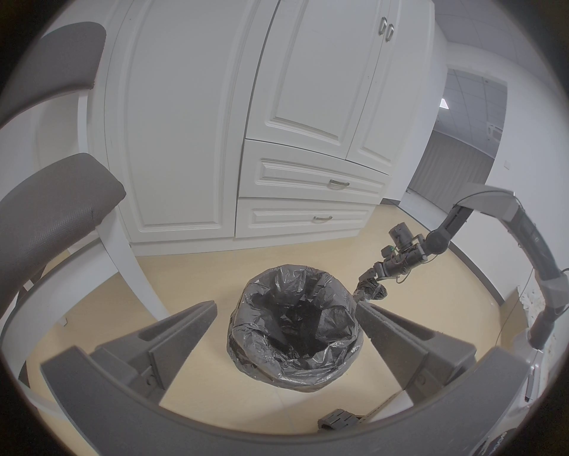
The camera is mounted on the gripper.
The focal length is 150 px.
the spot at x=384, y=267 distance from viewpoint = 15.4 in.
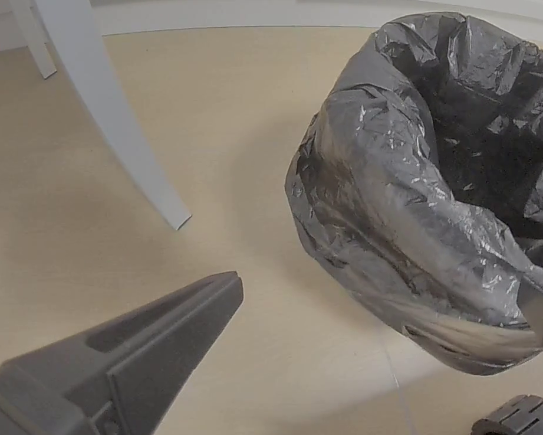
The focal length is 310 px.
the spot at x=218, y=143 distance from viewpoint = 16.2 in.
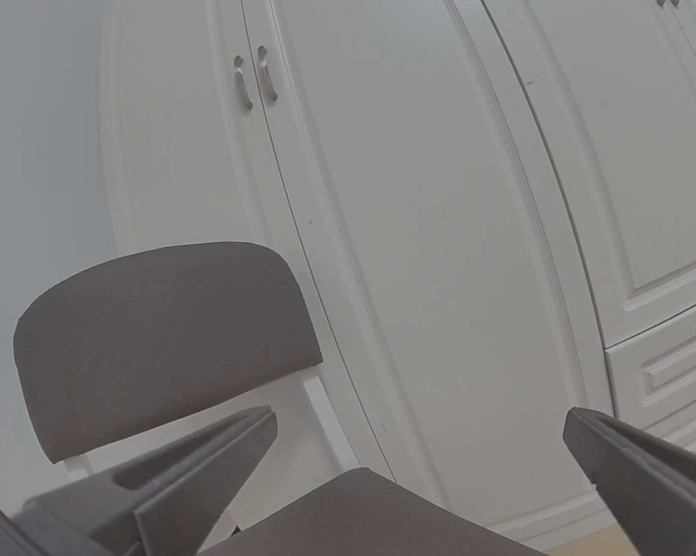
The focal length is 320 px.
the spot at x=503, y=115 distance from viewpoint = 15.6 in.
